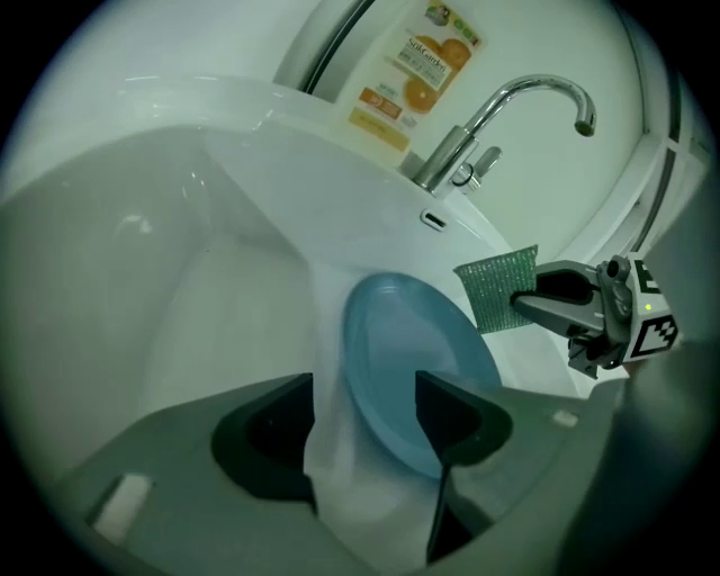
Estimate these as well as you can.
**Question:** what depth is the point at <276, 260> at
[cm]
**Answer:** 16.9 cm.

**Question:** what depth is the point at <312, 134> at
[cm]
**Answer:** 11.4 cm.

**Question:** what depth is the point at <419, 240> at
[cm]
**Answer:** 22.2 cm.

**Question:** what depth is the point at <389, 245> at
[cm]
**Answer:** 21.5 cm.

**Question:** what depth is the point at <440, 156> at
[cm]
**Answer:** 18.7 cm.

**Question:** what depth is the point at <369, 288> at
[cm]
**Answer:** 21.1 cm.

